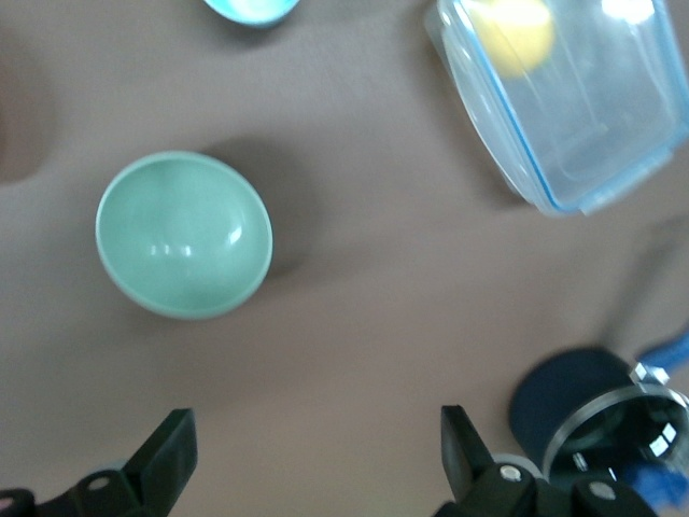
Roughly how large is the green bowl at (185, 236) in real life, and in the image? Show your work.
Physical size: about 13.6 cm
Edges: (96, 234), (271, 234)
Size in the image = 271 - 96 = 175 px
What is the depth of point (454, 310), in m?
0.444
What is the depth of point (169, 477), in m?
0.127
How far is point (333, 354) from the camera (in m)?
0.444
